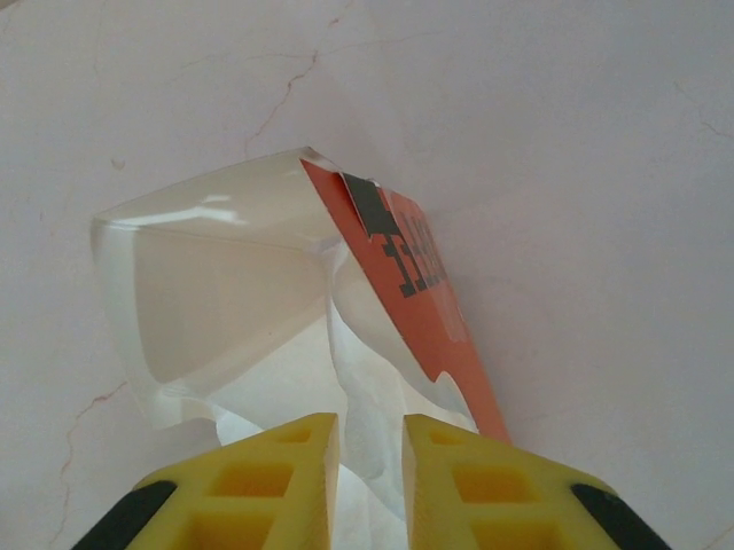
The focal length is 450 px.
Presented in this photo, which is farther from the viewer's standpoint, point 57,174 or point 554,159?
point 57,174

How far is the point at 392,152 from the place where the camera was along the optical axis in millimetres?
210

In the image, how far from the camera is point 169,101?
0.23m

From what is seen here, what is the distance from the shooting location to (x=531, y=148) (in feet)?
0.66

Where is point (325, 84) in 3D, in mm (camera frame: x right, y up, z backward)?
(-19, 93, -218)

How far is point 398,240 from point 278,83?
0.14 m

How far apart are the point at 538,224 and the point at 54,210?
249 mm

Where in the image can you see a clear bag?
[218, 287]

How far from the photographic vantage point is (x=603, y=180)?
194 mm

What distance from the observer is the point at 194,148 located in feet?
0.75

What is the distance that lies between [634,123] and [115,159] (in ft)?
0.83

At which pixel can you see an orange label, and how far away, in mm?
(419, 292), 114 mm

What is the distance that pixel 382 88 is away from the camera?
21.3 centimetres

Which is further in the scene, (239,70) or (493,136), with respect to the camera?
(239,70)

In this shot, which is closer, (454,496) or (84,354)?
(454,496)

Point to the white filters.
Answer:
(373, 418)

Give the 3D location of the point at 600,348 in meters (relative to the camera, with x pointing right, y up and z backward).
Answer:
(0.100, -0.031, -0.191)

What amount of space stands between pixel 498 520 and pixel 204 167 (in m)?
0.21

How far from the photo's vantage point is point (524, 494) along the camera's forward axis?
0.07 metres

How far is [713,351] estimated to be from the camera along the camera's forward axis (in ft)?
0.60
